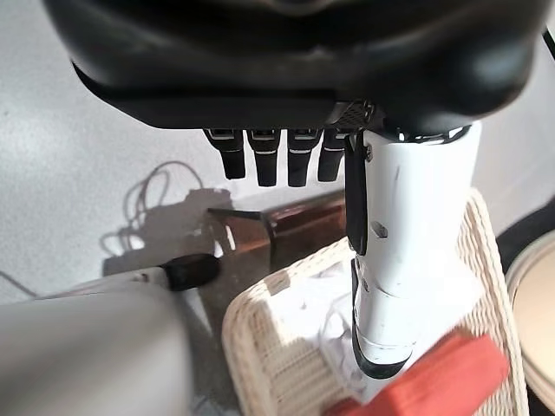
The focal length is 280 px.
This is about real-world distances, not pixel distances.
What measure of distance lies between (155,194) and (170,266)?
5.68 inches

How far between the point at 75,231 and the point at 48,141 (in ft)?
0.56

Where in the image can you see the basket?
(252, 347)

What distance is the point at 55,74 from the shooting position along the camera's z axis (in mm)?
516

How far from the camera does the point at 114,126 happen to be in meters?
0.54

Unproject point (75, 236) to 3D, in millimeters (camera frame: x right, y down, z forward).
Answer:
(-378, 57, 512)

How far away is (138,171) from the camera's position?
21.72 inches

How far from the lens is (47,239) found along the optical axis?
498 millimetres

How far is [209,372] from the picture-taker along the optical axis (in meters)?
0.57

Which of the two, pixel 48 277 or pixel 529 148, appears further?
pixel 529 148

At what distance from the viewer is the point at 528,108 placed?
0.72 m

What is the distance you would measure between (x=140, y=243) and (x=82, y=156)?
191 millimetres

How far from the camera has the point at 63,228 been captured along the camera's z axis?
507 millimetres

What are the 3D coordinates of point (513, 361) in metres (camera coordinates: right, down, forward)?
(0.304, 0.208, 0.371)

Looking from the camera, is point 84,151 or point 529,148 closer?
point 84,151

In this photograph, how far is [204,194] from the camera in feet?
1.94
